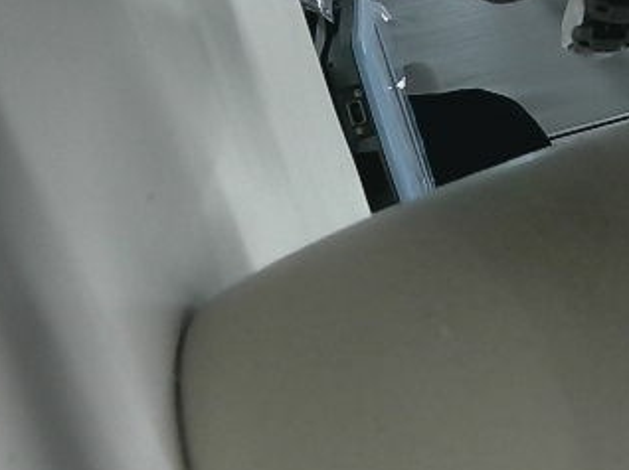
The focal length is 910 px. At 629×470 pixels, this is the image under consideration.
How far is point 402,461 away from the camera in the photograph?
156 millimetres

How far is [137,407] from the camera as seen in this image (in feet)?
0.530

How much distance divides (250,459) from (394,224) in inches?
1.93

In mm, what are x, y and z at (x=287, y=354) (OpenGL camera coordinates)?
(-5, -21, -167)

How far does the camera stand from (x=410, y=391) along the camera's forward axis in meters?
0.155

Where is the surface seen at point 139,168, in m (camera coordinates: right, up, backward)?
(-0.035, 0.014, -0.189)

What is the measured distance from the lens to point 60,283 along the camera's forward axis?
0.478 ft

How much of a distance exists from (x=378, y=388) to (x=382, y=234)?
2.9 centimetres

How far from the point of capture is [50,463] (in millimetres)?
131

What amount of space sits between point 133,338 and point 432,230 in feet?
0.183

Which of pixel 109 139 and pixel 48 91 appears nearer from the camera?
pixel 48 91

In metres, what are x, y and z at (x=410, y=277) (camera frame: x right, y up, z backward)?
(0.017, -0.007, -0.160)

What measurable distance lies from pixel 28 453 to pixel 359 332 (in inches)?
2.26

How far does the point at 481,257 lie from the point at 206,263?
8.0cm

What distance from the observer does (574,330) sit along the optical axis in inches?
5.74

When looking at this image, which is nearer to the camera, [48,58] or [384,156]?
[48,58]

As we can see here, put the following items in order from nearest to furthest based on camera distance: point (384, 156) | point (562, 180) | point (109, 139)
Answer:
point (562, 180) → point (109, 139) → point (384, 156)

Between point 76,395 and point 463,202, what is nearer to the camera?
point 76,395

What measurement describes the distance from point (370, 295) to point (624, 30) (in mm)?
68

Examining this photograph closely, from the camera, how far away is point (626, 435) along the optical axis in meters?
0.145

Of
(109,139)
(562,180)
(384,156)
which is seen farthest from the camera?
(384,156)

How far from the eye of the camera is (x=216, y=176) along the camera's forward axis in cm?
24.1

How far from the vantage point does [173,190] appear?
0.676 ft
